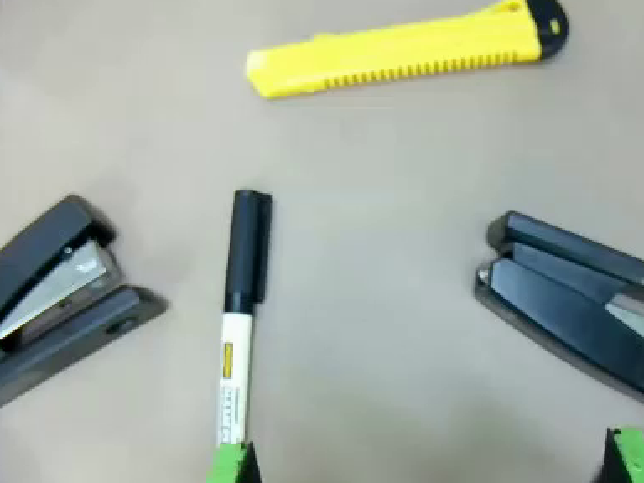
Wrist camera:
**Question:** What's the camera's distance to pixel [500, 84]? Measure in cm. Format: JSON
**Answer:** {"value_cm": 26}

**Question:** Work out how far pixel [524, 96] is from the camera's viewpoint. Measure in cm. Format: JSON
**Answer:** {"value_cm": 26}

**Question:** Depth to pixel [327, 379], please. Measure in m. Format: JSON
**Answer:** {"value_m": 0.24}

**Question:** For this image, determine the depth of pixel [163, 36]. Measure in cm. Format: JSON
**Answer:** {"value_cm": 27}

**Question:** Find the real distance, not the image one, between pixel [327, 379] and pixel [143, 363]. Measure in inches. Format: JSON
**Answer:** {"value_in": 3}

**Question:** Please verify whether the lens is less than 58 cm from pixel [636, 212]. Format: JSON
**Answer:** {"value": true}

